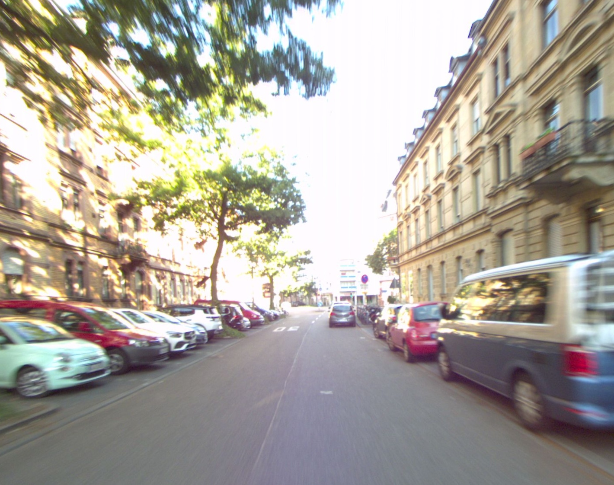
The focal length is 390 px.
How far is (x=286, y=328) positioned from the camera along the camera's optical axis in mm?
25894

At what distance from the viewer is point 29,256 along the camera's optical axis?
55.3ft

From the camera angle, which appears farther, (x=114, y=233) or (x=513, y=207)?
(x=114, y=233)

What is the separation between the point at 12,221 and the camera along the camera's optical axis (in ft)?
53.3

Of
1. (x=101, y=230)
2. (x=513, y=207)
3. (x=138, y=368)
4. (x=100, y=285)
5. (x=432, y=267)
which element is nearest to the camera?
(x=138, y=368)

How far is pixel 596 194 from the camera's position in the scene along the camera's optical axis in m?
11.0

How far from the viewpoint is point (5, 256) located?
52.1 feet

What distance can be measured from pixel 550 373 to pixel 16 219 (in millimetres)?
19161

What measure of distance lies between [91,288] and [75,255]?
2040mm

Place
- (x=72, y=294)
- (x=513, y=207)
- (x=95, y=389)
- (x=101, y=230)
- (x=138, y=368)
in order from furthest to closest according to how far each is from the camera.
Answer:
1. (x=101, y=230)
2. (x=72, y=294)
3. (x=513, y=207)
4. (x=138, y=368)
5. (x=95, y=389)

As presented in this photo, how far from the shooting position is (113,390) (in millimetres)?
8120

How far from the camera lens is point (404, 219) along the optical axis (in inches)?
1349

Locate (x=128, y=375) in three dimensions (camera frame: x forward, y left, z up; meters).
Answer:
(9.67, 4.55, -3.43)

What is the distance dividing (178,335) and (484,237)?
14200 mm

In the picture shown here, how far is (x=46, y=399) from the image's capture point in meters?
6.72

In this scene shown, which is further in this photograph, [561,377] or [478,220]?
[478,220]

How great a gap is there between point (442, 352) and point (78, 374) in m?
6.94

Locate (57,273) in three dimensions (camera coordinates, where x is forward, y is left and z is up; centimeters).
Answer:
(1846, 1153, -159)

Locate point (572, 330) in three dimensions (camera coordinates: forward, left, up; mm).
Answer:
(3495, -2452, -830)

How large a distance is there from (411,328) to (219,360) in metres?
6.46

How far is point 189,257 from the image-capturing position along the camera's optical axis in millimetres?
39094

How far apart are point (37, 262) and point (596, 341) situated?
784 inches

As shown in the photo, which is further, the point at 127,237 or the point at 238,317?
the point at 127,237
